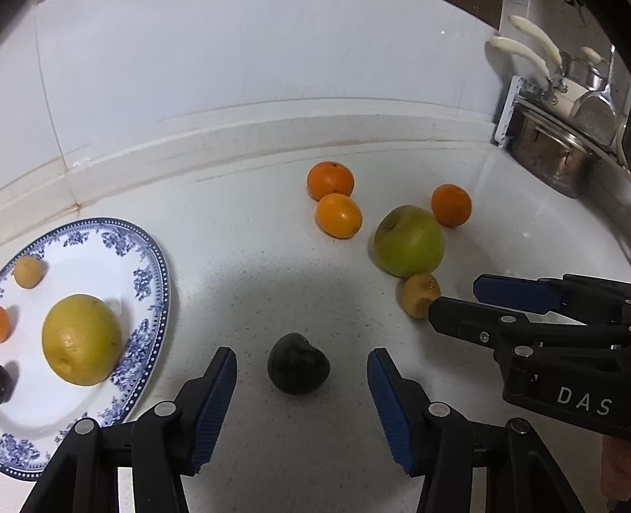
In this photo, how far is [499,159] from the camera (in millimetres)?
438

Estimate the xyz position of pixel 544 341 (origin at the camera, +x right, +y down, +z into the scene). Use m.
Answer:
(0.083, 0.028, 0.077)

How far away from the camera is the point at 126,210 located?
0.24m

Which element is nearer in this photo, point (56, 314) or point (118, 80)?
point (56, 314)

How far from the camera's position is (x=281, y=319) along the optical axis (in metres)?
0.17

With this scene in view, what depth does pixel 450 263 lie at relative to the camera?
218 mm

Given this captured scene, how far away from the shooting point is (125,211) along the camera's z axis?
0.24 metres

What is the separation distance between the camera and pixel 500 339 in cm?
9.4

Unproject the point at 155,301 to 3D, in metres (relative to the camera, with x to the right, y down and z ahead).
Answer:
(-0.095, 0.026, 0.153)

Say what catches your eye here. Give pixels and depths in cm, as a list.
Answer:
- table (258, 252): 20.8 cm
- plate (154, 261): 17.5 cm
- dark fruit (299, 363): 12.5 cm

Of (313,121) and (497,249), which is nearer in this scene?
(497,249)

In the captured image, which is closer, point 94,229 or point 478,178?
point 94,229

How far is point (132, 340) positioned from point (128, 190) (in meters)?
0.20

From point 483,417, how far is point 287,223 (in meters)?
0.20

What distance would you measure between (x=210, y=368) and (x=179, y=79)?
11.01 inches

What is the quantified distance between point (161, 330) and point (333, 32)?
0.34 meters

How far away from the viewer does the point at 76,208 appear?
0.787 ft

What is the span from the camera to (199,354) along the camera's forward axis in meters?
0.14
